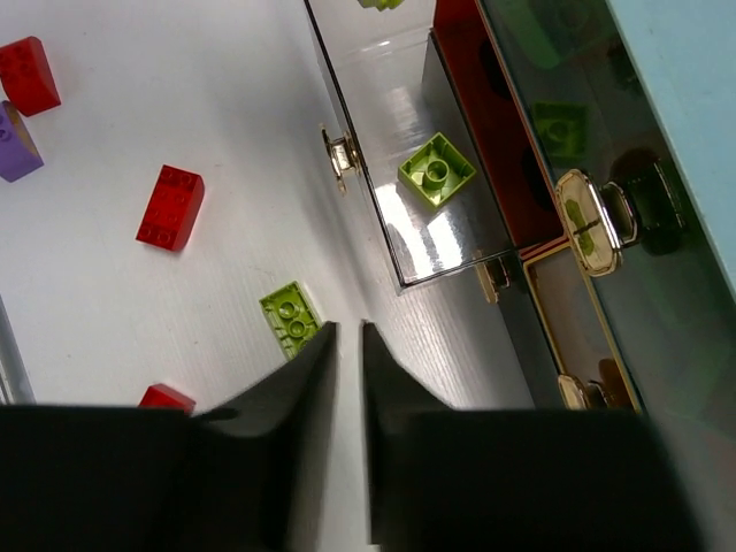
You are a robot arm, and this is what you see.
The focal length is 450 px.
The axial distance from the jaws to the gold knobs located at <587, 212> is 4 centimeters.
The axial distance from the jaws to the red drawer located at <459, 58> is 21 centimeters.
Compared with the jaws, the red drawer located at <459, 58> is off to the right.
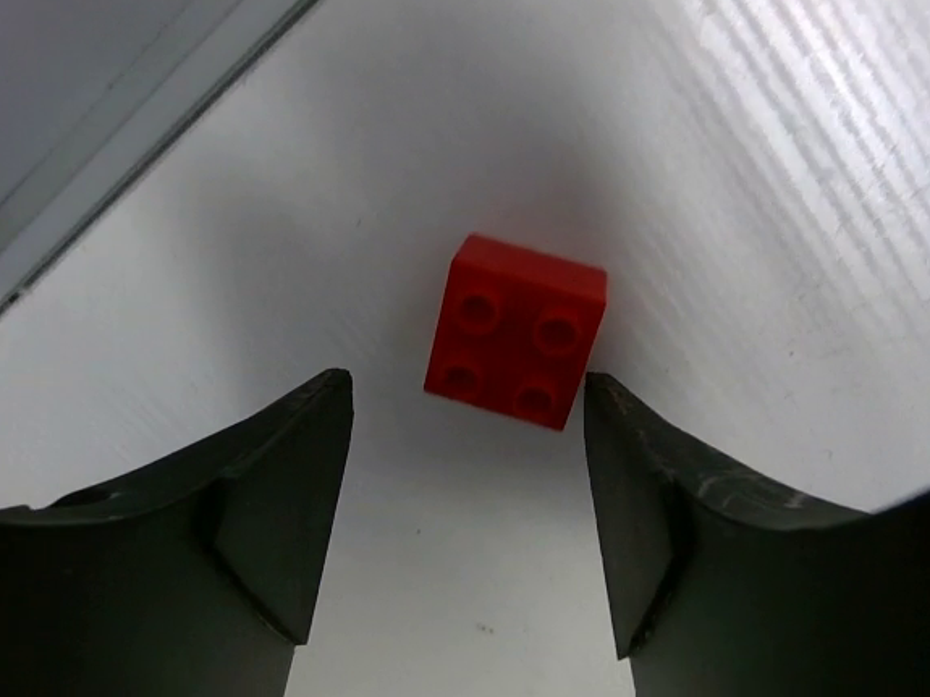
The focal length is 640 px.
The axial distance from the jaws to the metal rail is 5 centimeters.
Compared with the jaws, the metal rail is off to the left.
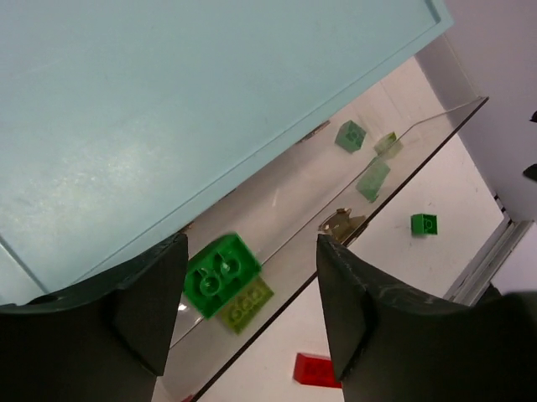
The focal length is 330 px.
Compared with the jaws, the blurred dark green brick located at <221, 272> is off to the left.
